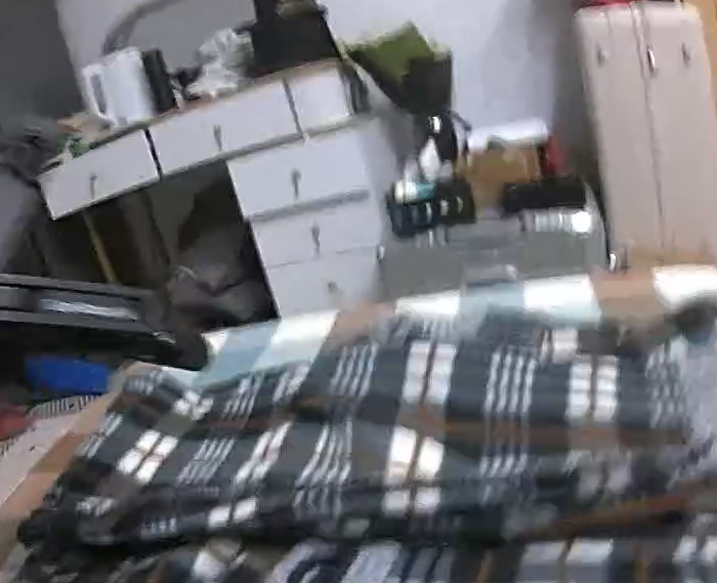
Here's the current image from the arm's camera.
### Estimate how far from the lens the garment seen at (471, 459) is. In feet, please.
1.1

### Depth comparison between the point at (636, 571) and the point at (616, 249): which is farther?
point at (616, 249)

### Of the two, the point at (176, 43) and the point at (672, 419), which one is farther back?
point at (176, 43)

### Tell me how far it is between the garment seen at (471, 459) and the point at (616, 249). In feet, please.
3.9

